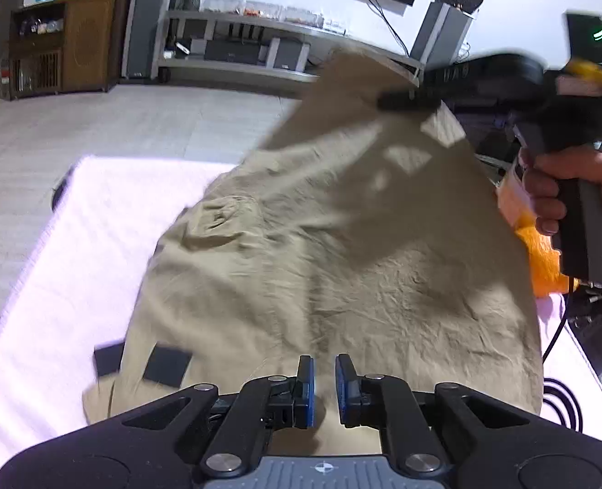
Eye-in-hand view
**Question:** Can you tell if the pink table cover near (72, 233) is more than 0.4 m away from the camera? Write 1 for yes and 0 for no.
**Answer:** 0

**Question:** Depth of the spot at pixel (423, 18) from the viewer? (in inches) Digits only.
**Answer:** 74.5

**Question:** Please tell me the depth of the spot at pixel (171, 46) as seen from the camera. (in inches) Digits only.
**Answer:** 69.7

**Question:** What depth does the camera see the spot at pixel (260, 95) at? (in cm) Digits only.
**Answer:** 197.7

